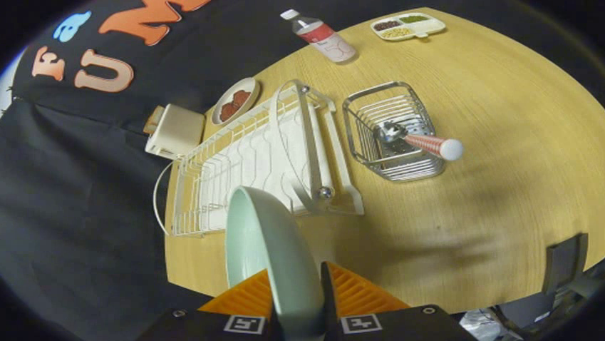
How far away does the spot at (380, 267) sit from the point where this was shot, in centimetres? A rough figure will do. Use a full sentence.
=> The spot at (380, 267) appears at a camera distance of 25 centimetres.
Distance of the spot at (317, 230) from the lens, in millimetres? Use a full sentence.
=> The spot at (317, 230) is at a depth of 321 millimetres.
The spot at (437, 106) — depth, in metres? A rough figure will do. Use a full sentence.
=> From where the picture was taken, the spot at (437, 106) is about 0.25 metres away.
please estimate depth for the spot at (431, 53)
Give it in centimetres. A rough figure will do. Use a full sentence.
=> From where the picture was taken, the spot at (431, 53) is about 28 centimetres away.
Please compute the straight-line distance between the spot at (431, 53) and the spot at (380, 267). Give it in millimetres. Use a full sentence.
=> Going straight from the spot at (431, 53) to the spot at (380, 267) covers 361 millimetres.
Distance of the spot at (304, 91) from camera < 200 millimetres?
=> No
